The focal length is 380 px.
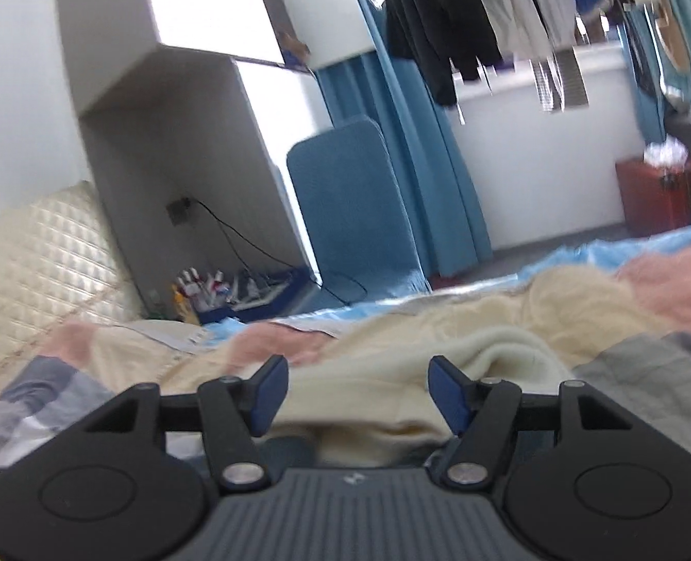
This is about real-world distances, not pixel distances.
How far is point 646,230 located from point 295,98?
183.5 cm

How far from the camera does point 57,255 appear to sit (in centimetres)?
87.4

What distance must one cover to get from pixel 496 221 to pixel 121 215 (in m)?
1.870

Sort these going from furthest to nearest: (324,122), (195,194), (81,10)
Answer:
(324,122)
(195,194)
(81,10)

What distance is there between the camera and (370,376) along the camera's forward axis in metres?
0.330

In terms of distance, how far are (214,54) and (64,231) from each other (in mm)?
754

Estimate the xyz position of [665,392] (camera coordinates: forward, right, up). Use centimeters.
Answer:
(22.2, 26.4, -9.6)

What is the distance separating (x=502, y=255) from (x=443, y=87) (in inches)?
48.32

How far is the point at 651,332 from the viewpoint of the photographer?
0.281m

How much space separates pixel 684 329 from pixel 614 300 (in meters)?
0.096

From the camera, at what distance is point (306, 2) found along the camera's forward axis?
166.5 cm

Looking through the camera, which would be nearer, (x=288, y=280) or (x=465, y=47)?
(x=465, y=47)

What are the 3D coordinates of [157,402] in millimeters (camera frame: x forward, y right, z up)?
(79, -44, -29)

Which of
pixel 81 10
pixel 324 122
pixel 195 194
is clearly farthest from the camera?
pixel 324 122

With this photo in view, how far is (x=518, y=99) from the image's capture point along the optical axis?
5.666 ft

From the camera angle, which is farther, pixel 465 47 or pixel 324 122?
pixel 324 122

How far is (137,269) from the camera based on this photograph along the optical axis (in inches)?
46.68

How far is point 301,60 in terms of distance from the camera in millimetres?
1683

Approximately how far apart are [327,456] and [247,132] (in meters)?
1.220

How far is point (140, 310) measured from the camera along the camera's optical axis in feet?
3.722

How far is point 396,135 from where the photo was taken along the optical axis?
6.160ft

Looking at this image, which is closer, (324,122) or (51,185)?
(51,185)

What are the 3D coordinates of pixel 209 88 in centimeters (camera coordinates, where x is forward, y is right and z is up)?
(121.6, -50.8, 70.4)
